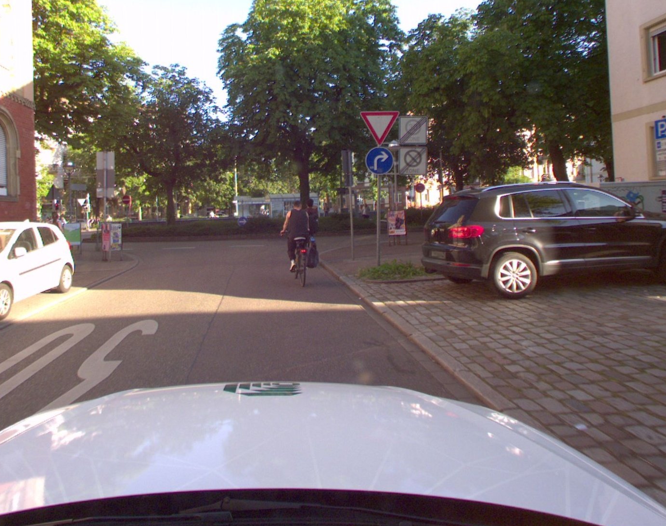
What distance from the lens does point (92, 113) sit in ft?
62.9

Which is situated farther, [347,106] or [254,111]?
[347,106]

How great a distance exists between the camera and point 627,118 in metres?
16.7

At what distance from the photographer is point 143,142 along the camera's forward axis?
94.7 feet

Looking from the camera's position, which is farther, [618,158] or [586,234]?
[618,158]

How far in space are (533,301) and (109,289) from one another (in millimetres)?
7768

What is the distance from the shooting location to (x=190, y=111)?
90.2 ft

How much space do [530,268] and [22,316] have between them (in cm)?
778

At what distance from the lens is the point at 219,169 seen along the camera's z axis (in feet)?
99.0

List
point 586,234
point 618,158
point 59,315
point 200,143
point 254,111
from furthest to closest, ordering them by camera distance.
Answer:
point 200,143, point 254,111, point 618,158, point 586,234, point 59,315

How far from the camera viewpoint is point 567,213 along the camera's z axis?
766 cm

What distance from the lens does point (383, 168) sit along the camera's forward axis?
10.3 metres

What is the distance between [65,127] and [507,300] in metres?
18.7

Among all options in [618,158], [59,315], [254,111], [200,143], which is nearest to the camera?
[59,315]

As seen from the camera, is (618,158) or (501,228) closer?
(501,228)

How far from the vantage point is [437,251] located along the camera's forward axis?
25.9 ft

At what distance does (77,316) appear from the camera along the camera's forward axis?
681 cm

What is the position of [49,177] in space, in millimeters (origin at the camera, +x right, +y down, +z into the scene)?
(-34951, -10108, 51646)

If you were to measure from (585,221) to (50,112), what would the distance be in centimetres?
1999

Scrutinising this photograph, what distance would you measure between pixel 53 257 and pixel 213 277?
11.2 ft

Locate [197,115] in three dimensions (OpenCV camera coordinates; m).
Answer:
(-8.79, -9.30, 27.97)

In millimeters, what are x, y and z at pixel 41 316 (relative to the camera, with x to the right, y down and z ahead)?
(-4642, 869, 6875)

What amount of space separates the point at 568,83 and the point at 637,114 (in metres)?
3.52
